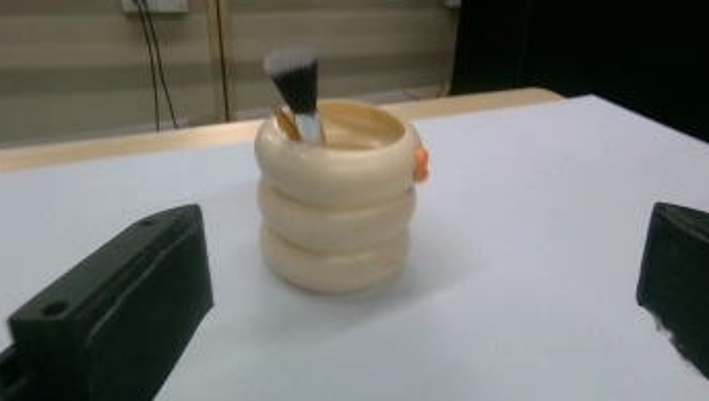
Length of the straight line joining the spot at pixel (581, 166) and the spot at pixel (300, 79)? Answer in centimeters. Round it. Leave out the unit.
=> 37
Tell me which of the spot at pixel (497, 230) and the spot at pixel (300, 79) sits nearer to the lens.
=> spot at pixel (300, 79)
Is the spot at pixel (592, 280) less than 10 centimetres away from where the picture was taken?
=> no
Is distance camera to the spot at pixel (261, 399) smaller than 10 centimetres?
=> no
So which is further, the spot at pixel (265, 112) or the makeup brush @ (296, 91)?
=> spot at pixel (265, 112)
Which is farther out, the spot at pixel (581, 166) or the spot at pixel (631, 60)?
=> spot at pixel (631, 60)
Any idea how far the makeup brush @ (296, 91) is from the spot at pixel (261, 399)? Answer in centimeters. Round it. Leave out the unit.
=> 15
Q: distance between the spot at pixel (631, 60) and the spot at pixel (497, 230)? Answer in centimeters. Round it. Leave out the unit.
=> 105
